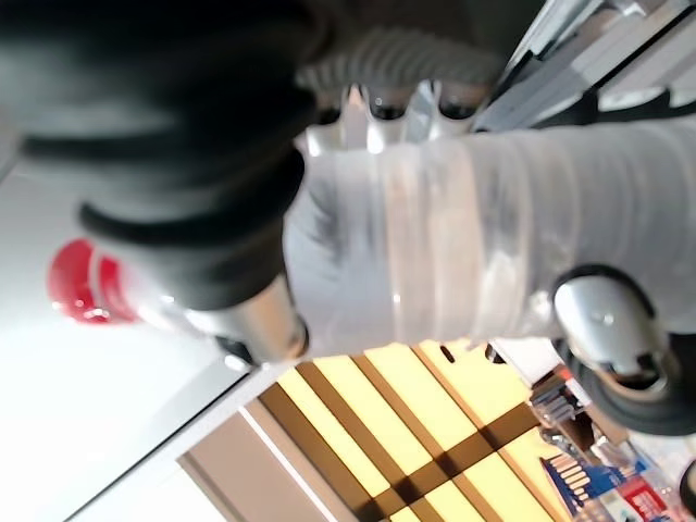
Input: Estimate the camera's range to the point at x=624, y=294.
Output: Close to 91 mm.
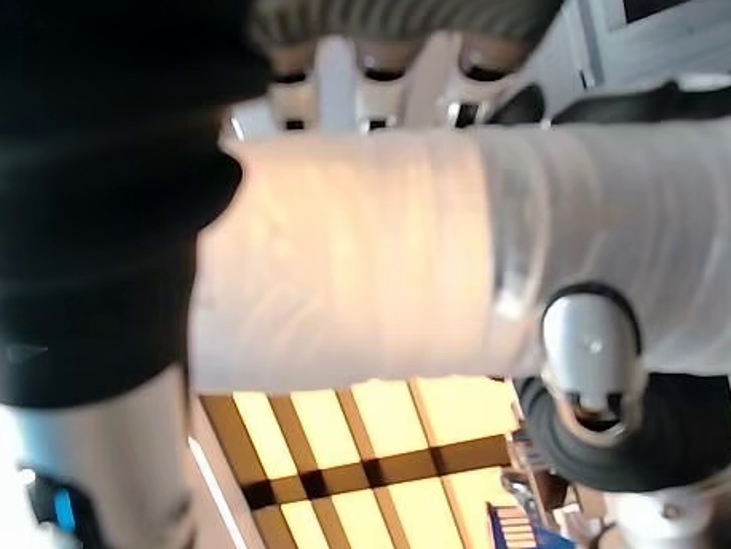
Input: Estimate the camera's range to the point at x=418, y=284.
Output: Close to 127 mm.
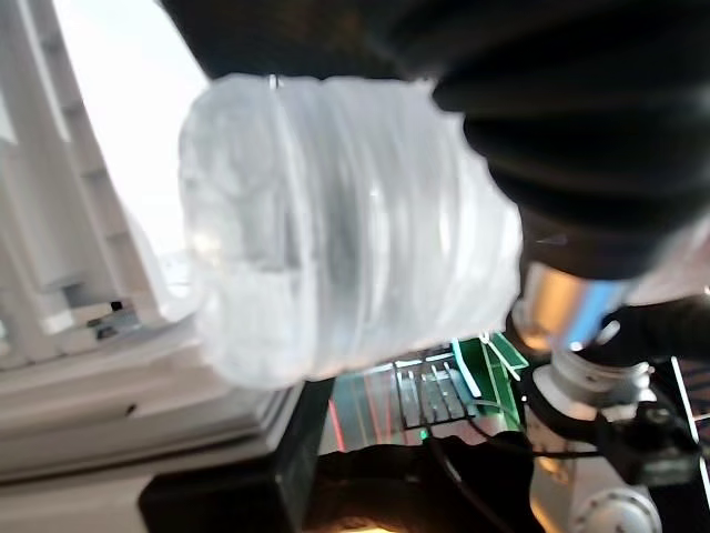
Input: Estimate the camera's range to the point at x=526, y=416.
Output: Close to 329 mm.
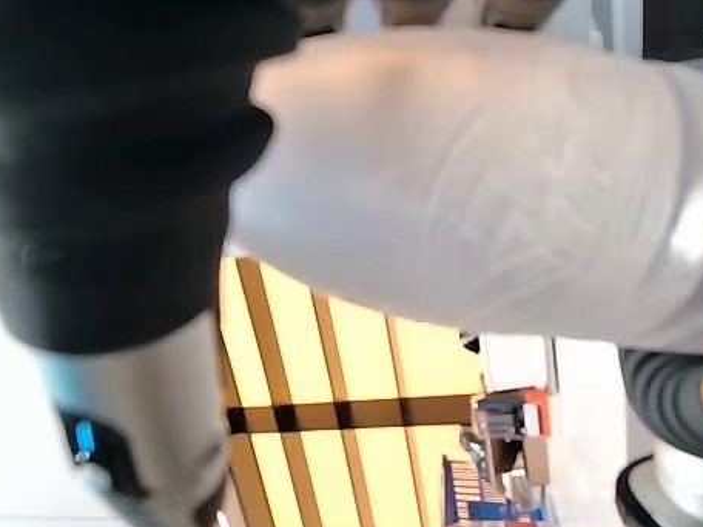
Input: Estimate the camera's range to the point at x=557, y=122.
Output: Close to 104 mm.
